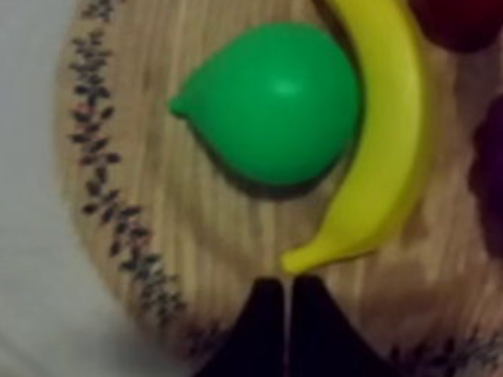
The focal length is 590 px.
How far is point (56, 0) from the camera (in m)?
0.318
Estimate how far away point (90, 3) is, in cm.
30.3
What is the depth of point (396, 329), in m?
0.270
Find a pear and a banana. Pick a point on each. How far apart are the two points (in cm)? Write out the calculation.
Pear: at (268, 103), depth ≈ 23.3 cm
Banana: at (381, 188), depth ≈ 25.1 cm
Gap in the image plane ≈ 5.9 cm
Depth gap = 25.1 - 23.3 = 1.8 cm
Straight-line distance = √(gap in the image plane² + depth gap²) = √(5.9² + 1.8²) = 6.2 cm
